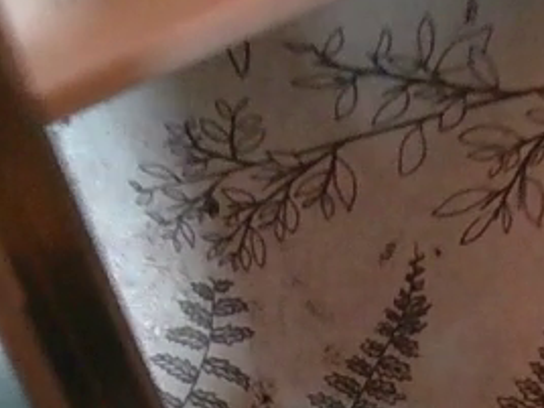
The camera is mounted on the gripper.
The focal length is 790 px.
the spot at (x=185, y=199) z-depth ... 8.8 centimeters
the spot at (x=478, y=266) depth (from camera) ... 8.5 centimeters
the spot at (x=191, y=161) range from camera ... 8.6 centimeters
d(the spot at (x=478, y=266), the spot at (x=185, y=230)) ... 3.2 centimeters
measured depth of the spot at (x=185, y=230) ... 8.9 centimeters
